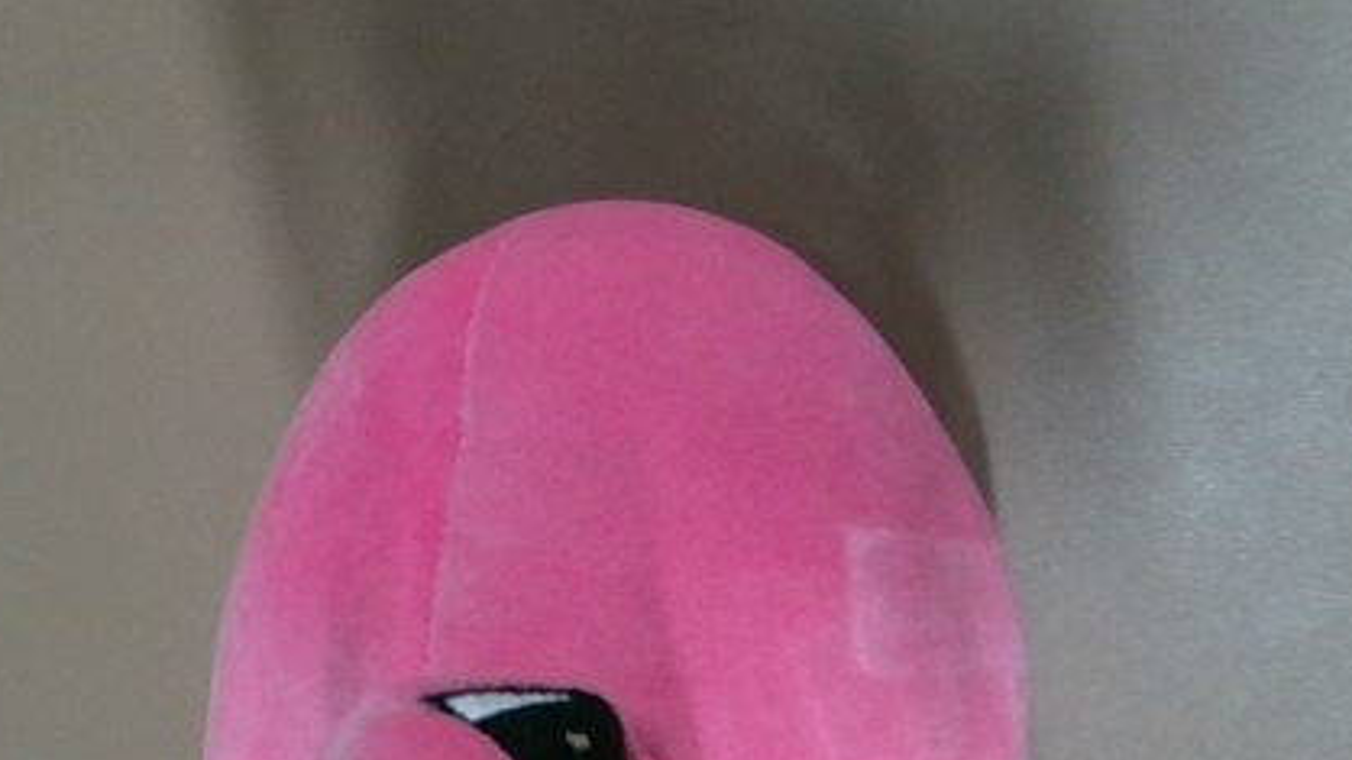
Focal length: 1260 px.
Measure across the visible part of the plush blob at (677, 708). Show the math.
Real size ≈ 13.9 cm
Edge pixels: (211, 708), (1020, 708)
Apparent size = 1020 - 211 = 809 px
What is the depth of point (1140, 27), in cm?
25.1
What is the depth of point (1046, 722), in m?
0.29
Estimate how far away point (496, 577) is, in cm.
17.9
